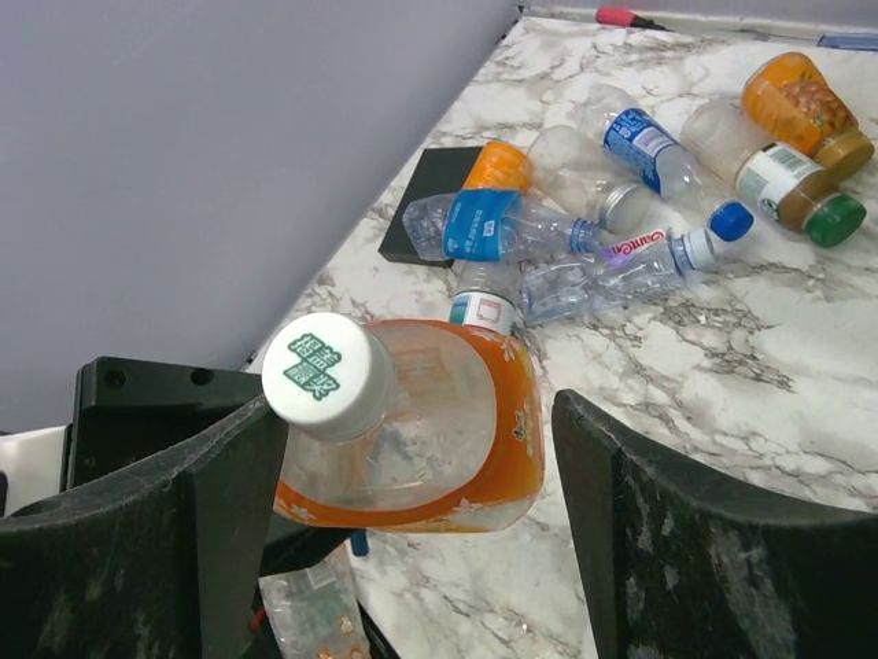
Could a parallel gripper set to 40 mm close around the bottle at pixel x=413, y=415? Write 1 for yes and 0 for no.
0
Give me the depth of the orange label at pixel x=788, y=96. Give it in mm. Use a full sentence.
The camera depth at the orange label at pixel x=788, y=96 is 452 mm.
